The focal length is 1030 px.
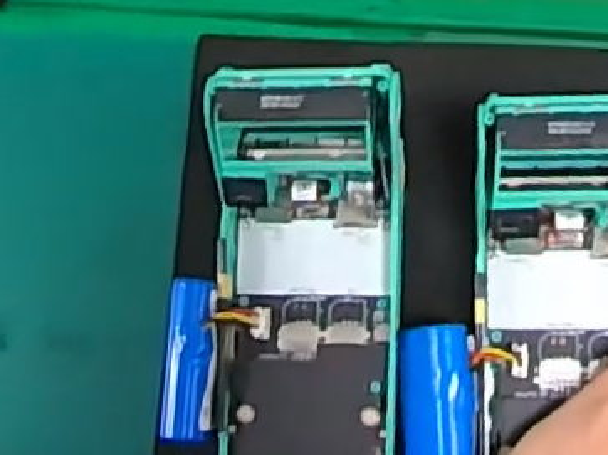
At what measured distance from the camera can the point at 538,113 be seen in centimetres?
38.3

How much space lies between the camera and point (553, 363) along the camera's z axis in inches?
16.55

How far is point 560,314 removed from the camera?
42.4cm

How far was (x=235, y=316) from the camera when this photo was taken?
1.392 feet

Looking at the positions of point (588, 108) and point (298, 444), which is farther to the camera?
point (298, 444)

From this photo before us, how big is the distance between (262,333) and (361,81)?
11.4 cm

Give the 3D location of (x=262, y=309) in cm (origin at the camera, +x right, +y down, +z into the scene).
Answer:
(-1.8, 3.5, 43.7)

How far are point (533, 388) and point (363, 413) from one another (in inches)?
2.77

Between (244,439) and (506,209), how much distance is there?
14.4 cm

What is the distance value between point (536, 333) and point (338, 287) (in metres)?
0.085

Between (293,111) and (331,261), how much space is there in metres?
0.074

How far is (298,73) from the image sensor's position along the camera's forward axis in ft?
1.321

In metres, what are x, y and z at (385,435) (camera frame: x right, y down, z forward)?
(0.033, 0.085, 0.418)

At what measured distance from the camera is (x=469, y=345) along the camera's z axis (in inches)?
16.34

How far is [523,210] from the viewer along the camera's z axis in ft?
1.316

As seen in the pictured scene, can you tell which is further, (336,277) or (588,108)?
(336,277)

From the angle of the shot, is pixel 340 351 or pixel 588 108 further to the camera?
pixel 340 351

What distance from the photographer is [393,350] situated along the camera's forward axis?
1.388 feet

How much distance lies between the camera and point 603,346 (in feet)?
1.373

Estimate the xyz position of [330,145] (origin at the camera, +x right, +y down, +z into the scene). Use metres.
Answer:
(0.011, -0.036, 0.447)
